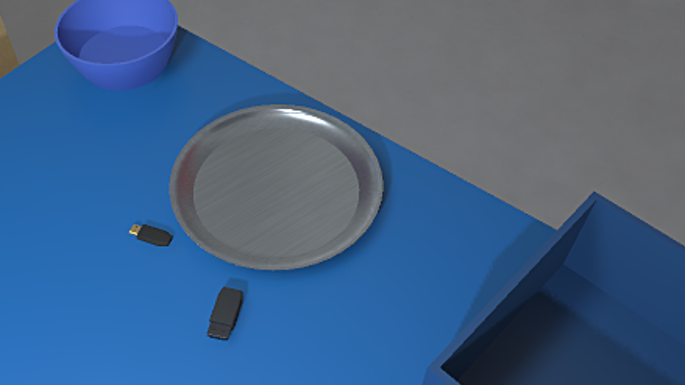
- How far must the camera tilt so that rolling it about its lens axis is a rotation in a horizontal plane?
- about 39 degrees
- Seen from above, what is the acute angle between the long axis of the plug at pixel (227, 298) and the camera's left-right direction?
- about 79 degrees
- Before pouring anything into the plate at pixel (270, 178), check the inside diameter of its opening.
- about 6 inches
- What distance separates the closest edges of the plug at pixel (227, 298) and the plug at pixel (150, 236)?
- about 2 inches
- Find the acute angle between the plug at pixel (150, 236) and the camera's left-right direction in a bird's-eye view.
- about 18 degrees
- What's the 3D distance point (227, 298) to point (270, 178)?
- about 4 inches
